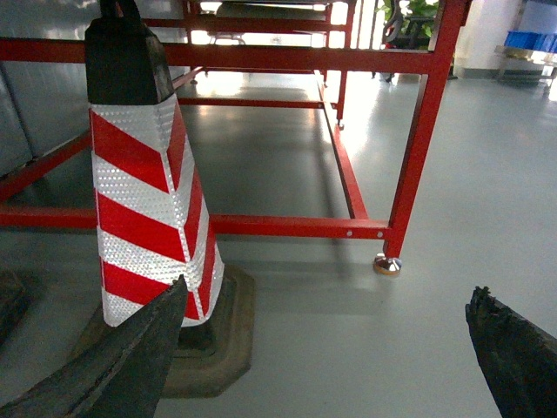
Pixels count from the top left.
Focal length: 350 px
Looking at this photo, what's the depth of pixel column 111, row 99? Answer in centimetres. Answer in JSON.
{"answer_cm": 49.3}
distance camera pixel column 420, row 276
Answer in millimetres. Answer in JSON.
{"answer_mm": 950}
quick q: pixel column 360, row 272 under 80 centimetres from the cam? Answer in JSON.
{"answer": false}
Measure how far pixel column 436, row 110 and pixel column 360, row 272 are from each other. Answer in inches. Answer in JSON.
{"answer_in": 18.1}
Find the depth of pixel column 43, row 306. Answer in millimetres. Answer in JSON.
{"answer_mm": 819}
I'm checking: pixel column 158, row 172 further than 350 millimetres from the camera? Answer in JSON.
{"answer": true}
